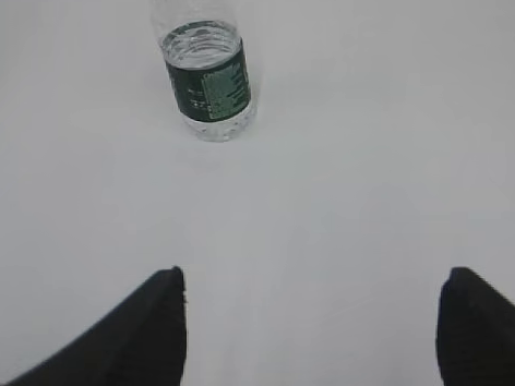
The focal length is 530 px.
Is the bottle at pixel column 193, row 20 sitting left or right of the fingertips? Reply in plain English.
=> Going by the photo, left.
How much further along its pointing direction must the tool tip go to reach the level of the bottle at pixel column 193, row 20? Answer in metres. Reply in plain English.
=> Roughly 0.278 m ahead of the tips.
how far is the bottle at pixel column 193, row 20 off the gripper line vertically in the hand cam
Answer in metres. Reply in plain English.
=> Estimate: 0.018 m up.
